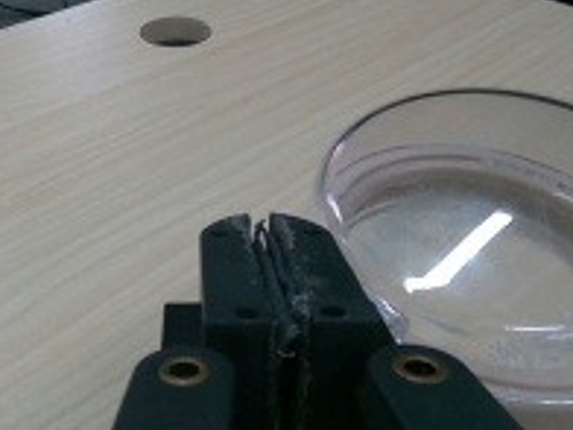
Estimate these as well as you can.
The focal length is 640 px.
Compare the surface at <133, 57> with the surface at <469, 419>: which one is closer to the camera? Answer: surface at <469, 419>
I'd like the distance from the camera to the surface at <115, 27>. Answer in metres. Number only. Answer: 0.428
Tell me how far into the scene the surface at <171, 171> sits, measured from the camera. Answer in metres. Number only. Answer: 0.309
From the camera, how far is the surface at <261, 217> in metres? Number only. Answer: 0.288
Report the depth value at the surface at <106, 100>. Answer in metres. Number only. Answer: 0.353
